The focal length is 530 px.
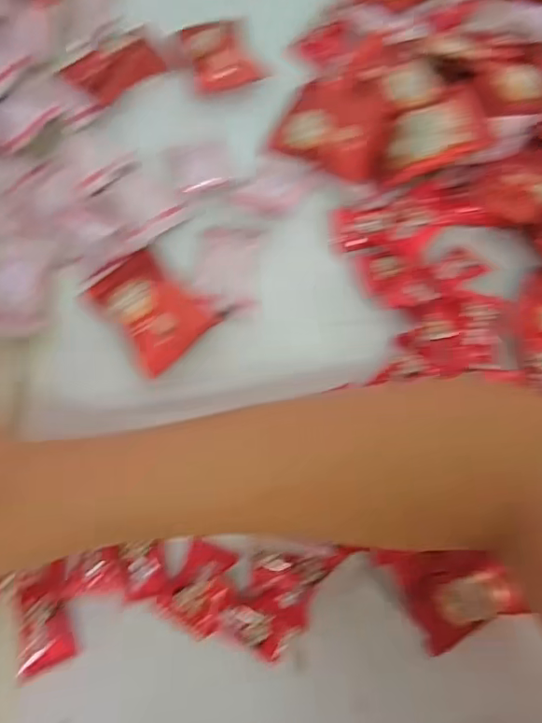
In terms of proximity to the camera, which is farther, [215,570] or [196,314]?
[196,314]

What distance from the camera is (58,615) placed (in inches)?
10.98

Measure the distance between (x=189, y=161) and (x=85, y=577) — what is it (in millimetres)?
267

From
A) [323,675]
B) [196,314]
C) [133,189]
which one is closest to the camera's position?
[323,675]

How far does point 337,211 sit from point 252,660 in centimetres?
25.8

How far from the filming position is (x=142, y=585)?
277 millimetres

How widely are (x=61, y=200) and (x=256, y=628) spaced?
0.919 feet

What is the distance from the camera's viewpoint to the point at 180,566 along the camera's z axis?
0.283 meters

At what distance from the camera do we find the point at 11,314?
12.93 inches

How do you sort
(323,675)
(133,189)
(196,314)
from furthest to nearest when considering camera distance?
(133,189), (196,314), (323,675)

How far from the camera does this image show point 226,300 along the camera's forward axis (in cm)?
32.2

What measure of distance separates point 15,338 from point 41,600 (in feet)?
0.494

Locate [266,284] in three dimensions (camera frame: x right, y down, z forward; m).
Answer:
(-0.003, -0.049, 0.327)

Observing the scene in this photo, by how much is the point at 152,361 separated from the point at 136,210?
0.343ft

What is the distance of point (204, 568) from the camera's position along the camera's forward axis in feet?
0.907

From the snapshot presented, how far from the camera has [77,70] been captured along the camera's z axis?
372 millimetres

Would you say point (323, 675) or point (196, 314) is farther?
point (196, 314)

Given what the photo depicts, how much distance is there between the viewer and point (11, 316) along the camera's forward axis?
328 millimetres

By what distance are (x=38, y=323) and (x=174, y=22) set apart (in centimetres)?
25.6

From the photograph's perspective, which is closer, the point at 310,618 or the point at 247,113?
the point at 310,618

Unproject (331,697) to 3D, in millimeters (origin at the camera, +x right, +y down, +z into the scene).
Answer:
(31, 172, 271)

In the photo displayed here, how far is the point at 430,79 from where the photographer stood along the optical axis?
1.098 ft

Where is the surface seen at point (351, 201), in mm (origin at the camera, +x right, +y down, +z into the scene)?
(51, -102, 330)
